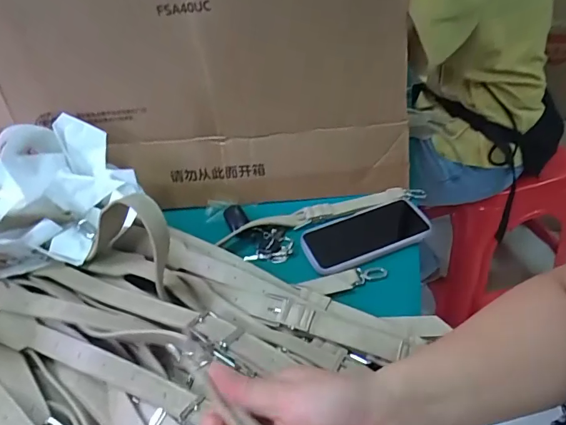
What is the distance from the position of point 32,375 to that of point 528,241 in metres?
1.51

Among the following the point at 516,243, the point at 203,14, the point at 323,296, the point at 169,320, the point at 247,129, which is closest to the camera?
the point at 169,320

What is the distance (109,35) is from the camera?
636 millimetres

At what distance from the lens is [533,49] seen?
77.8 cm

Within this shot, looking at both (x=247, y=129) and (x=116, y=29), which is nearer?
(x=116, y=29)

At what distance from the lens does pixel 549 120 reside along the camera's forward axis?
0.88 m

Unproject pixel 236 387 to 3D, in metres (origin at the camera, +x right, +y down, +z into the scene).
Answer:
(-0.028, 0.108, 0.270)

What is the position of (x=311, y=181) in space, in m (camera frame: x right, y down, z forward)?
(0.045, -0.049, 0.681)

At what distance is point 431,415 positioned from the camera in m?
0.28

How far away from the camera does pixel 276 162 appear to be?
0.66 m

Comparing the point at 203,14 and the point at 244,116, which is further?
the point at 244,116

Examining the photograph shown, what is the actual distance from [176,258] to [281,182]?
0.692 feet

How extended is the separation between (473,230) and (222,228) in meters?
0.71

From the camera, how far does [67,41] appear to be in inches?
25.33

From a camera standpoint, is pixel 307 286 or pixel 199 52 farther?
pixel 199 52

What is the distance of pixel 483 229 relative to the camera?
1079 millimetres

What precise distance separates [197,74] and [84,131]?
18.7 centimetres

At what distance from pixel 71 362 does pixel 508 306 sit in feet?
1.32

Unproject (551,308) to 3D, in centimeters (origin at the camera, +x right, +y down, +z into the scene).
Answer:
(20.3, 7.3, 31.4)

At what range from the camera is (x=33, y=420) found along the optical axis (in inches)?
15.91

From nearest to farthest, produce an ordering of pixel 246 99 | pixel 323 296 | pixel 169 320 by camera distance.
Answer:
pixel 169 320
pixel 323 296
pixel 246 99

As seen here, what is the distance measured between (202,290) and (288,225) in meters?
0.17

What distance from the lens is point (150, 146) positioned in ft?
2.21
